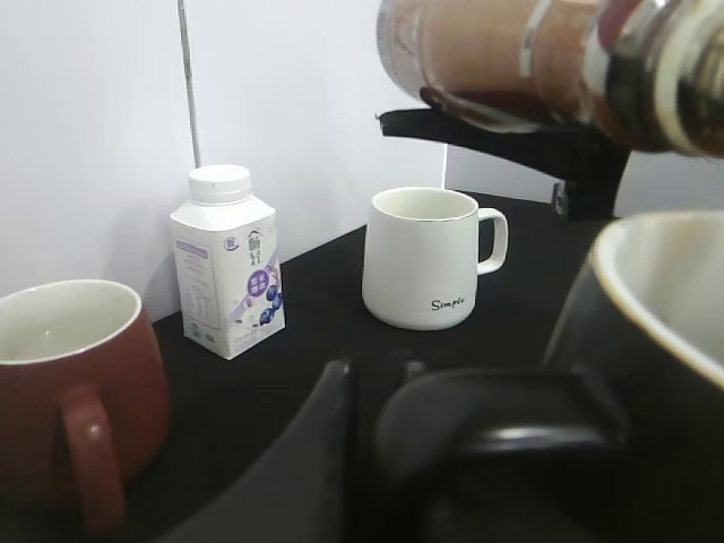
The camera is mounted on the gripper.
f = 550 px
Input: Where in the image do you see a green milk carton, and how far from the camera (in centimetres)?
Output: no green milk carton in view
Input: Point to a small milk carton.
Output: (226, 266)
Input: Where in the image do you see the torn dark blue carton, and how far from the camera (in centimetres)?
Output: not in frame
